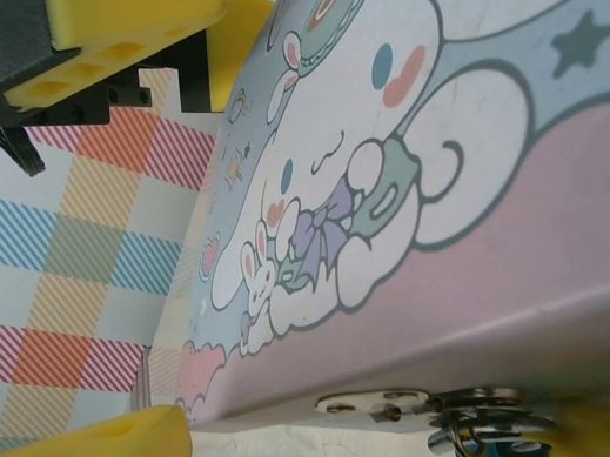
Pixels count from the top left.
Q: Looking through the camera, which side of the metal hasp located at [373, 404] does the silvery shackle located at [484, 422] not sit on, right or left?
A) right
B) left
A: B)
Q: Copying the photo's arrangement of the silvery shackle located at [484, 422] and the metal hasp located at [373, 404] onto a shelf, which side would the metal hasp located at [373, 404] occupy, left or right?
A) left
B) right
A: A)
